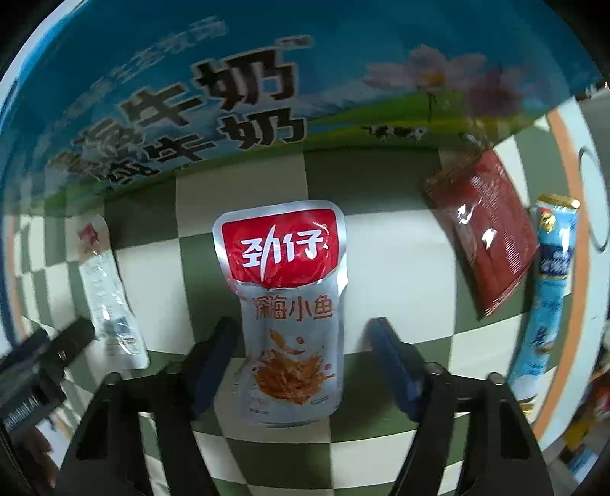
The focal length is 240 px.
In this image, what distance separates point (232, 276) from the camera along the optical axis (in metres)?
0.102

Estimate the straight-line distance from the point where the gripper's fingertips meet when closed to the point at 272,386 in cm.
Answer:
4.1

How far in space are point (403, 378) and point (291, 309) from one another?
0.054 m

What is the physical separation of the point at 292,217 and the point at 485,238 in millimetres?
93

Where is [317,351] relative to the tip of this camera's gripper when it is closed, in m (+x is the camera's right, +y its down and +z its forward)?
(0.006, 0.005, -0.030)

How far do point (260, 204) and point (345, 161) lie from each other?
45 millimetres

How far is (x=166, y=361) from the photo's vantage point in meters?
0.121

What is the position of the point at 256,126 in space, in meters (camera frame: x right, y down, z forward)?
(-0.016, -0.045, 0.070)

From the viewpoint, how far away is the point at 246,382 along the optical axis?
4.09 inches

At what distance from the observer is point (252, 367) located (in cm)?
10.4

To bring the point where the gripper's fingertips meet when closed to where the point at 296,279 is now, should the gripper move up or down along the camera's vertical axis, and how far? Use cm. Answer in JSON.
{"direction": "up", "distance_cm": 2.8}

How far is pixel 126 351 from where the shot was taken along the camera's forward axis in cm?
11.9

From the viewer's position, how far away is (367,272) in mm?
107

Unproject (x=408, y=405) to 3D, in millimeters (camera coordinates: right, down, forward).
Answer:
(37, 51, 64)

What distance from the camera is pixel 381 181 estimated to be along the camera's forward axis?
10.3 cm

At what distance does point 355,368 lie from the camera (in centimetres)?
11.0

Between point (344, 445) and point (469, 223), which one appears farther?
point (344, 445)

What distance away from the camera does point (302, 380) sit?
99 millimetres

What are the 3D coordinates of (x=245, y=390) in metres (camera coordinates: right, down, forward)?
(-0.029, 0.066, 0.103)

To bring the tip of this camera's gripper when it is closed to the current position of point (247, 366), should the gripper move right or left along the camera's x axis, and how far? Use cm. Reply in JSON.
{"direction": "left", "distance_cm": 2.9}

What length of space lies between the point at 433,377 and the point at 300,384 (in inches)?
2.35

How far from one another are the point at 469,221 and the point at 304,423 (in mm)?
126

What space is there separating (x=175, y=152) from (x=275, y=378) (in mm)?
108
